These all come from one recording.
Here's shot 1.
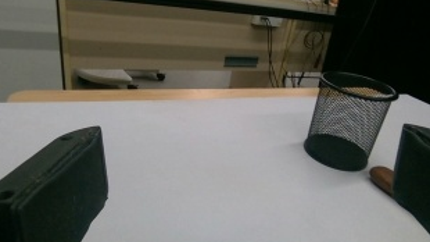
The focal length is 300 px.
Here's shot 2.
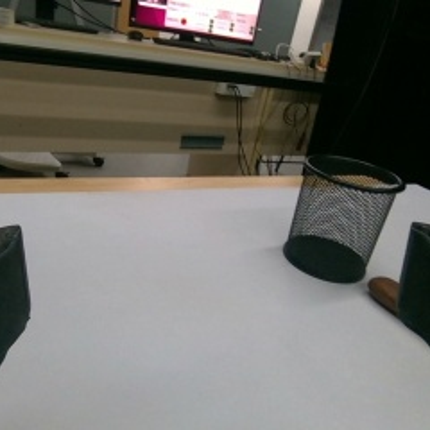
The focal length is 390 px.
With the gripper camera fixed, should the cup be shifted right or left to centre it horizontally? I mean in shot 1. left
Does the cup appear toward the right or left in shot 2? right
